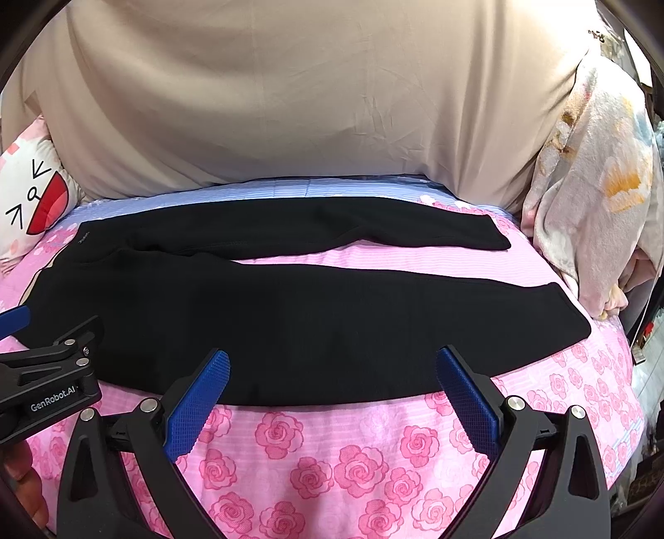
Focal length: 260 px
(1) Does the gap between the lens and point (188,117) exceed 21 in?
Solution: No.
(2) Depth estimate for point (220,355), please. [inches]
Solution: The camera is 4 in from point (220,355).
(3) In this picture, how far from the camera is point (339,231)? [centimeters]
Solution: Estimated at 36 cm.
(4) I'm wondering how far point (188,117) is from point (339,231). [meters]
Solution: That's roughly 0.33 m.
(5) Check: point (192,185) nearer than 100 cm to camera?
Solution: Yes.
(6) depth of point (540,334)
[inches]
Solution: Around 9 in.
